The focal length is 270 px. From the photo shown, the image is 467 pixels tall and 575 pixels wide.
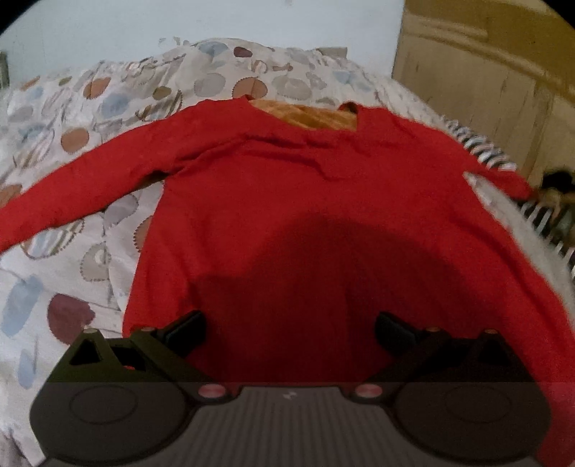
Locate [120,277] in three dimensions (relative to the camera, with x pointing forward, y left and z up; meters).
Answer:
(0.166, 0.124, -0.021)

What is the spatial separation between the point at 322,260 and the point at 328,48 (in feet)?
3.65

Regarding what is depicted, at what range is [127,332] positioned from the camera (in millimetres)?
134

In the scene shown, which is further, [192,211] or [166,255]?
[192,211]

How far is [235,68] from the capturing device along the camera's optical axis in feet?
1.29

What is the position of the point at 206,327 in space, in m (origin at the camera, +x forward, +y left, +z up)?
(0.139, 0.047, -0.043)

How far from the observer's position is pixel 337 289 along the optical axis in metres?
0.17

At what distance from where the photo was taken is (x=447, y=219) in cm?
22.1

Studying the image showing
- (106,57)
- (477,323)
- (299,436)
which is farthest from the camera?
(106,57)

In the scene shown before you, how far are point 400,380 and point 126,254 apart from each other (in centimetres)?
20.0

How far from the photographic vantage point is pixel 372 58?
1.09 metres

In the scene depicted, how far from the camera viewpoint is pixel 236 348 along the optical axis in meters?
0.13

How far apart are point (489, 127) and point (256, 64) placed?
2.637 ft

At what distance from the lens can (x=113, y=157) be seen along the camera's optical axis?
252 mm

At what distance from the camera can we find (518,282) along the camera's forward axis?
6.67 inches

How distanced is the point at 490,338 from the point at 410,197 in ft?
0.61

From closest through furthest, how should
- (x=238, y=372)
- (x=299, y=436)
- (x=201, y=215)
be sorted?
1. (x=299, y=436)
2. (x=238, y=372)
3. (x=201, y=215)

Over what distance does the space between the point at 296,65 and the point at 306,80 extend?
0.217ft

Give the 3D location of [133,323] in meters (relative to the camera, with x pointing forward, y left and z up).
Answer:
(0.138, 0.096, -0.045)

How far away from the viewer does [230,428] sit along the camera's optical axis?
0.147 feet

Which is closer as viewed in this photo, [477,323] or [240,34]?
[477,323]

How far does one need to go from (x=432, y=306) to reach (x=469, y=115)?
3.222ft
